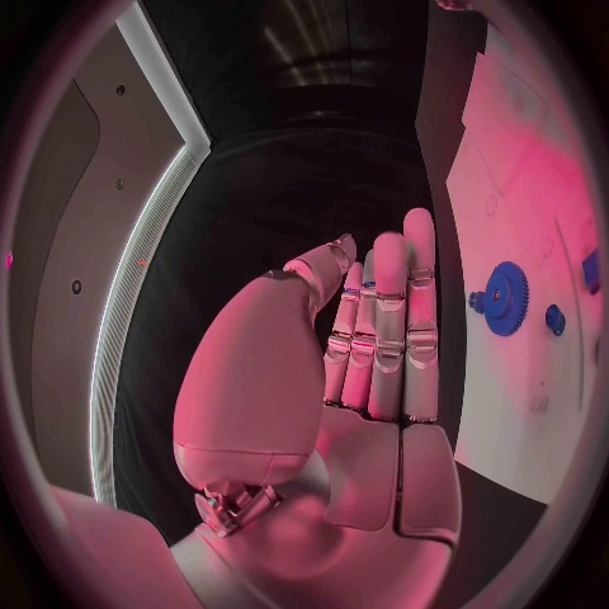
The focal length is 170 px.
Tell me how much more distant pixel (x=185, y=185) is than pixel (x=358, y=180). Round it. 0.37 m
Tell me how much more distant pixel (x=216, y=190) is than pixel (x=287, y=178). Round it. 0.13 m
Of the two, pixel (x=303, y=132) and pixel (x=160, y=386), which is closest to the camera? pixel (x=160, y=386)
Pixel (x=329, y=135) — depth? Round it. 0.80 m
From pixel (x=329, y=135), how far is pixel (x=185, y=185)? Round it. 1.12 m
